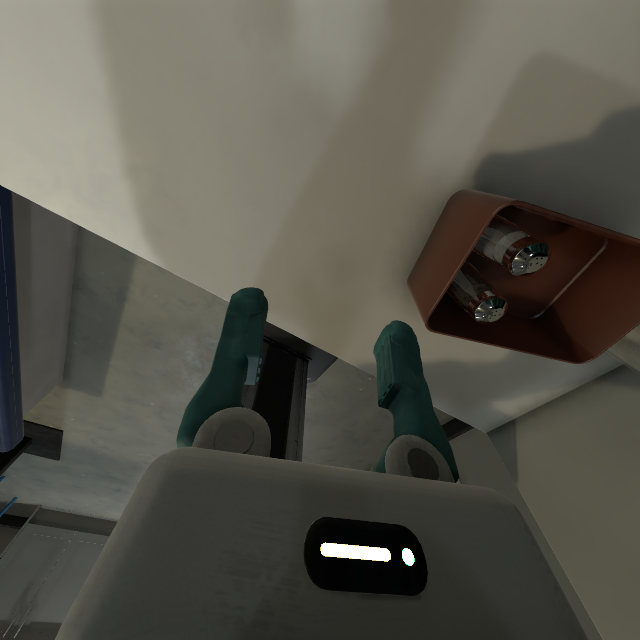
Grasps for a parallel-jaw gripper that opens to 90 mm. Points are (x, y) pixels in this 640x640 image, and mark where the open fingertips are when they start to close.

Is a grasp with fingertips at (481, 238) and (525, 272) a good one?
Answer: Yes

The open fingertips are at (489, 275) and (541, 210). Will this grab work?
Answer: No

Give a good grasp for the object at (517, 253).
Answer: [[476, 256], [552, 234]]

